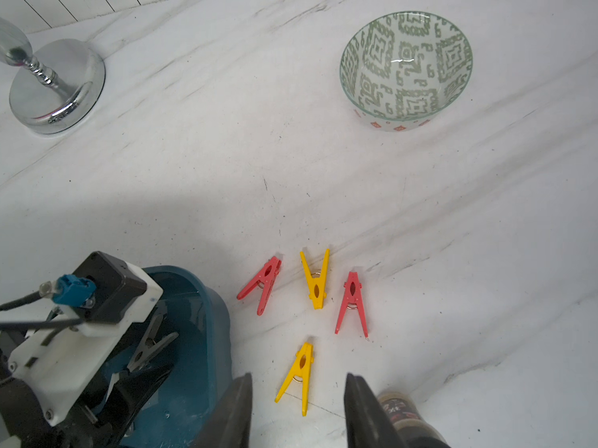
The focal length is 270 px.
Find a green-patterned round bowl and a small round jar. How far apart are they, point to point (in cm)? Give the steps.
Green-patterned round bowl: pixel (406, 65), depth ≈ 29.9 cm
Small round jar: pixel (397, 406), depth ≈ 20.0 cm
Offset across the image ≈ 30.1 cm
Depth offset = 29.9 − 20.0 = 9.9 cm
Total distance = √(offset across the image² + depth offset²) = √(30.1² + 9.9²) = 31.7 cm
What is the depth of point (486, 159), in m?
0.276
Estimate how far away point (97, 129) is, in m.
0.385
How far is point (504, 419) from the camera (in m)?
0.217
